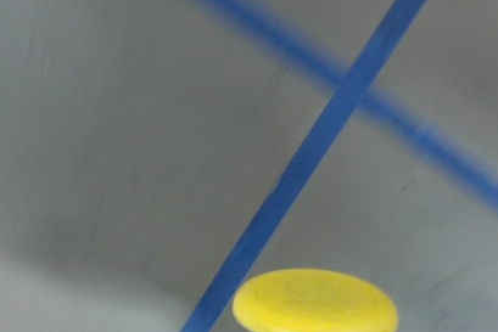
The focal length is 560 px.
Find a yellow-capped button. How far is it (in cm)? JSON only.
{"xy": [314, 318], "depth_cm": 12.6}
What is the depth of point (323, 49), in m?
0.21
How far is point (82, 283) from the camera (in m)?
0.22
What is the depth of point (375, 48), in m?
0.22
